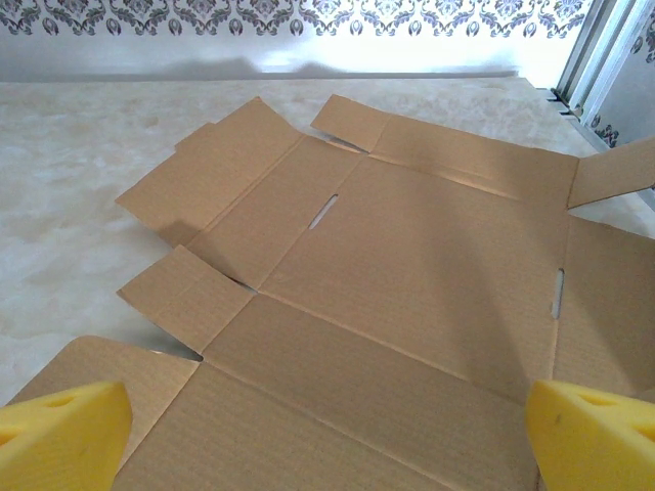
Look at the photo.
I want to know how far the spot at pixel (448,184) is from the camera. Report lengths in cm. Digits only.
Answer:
28.8
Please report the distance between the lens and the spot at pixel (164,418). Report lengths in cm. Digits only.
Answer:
17.1
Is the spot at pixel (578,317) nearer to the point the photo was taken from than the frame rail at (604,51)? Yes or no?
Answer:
yes
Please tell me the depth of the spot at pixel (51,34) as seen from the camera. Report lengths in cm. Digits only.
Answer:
38.9
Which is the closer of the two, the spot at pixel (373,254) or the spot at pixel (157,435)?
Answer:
spot at pixel (157,435)
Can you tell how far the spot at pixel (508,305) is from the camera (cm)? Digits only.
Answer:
21.5
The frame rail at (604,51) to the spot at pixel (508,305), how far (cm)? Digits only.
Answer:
35.1
